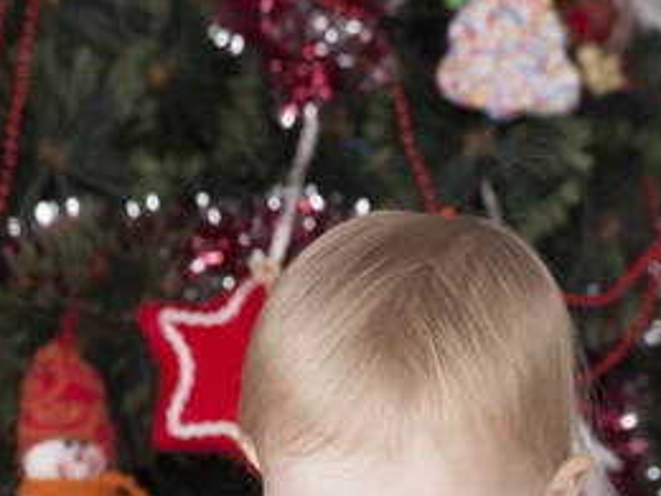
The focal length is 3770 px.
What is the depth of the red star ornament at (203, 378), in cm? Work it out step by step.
Edges: (248, 275), (248, 462)
Physical size ≈ 9.0 cm
Apparent size = 462 - 275 = 187 px
Depth = focal length * physical size / apparent size = 3770 * 9.0 / 187 = 181.4 cm
